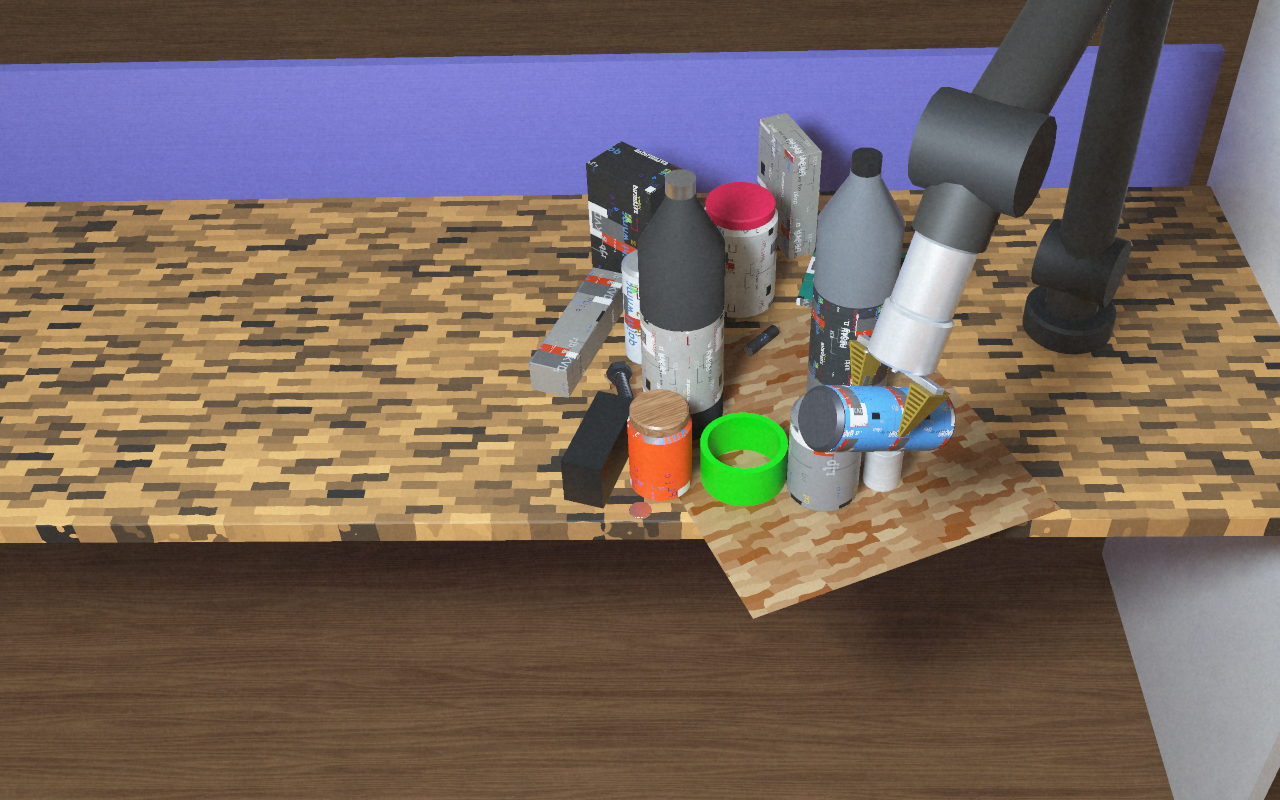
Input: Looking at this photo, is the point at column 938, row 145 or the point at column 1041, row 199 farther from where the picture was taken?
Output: The point at column 1041, row 199.
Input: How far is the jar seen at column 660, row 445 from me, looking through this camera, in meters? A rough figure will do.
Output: 1.4 m.
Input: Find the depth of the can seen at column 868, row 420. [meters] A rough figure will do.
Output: 1.1 m.
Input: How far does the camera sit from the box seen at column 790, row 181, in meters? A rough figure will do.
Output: 1.7 m.
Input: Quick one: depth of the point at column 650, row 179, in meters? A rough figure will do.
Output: 1.6 m.
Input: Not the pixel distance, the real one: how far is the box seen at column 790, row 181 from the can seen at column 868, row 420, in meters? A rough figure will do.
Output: 0.7 m.
